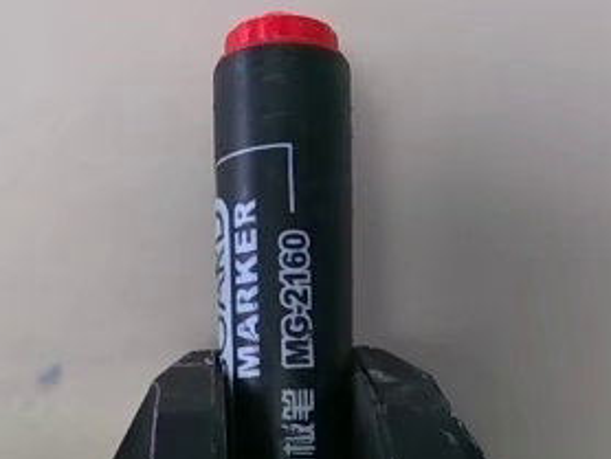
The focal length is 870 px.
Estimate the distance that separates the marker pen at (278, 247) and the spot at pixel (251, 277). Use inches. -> approx. 0.2 in
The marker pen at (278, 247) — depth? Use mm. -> approx. 113 mm
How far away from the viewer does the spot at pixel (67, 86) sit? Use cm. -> approx. 13.2 cm
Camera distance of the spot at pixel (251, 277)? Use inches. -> approx. 4.4 in
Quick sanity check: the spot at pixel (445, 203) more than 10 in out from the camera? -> no
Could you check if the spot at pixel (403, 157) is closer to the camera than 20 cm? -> yes
